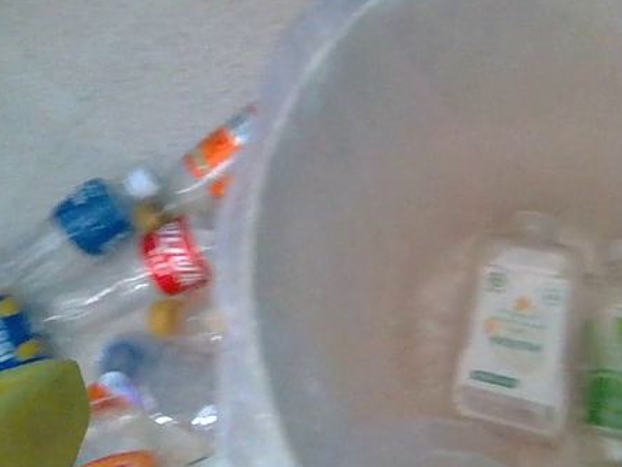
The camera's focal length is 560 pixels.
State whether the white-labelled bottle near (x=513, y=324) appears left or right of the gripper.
right
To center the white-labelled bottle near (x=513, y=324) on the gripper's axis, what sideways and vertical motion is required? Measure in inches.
right: 4.4 inches, down: 7.4 inches
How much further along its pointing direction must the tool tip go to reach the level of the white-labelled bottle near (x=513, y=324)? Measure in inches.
9.1 inches
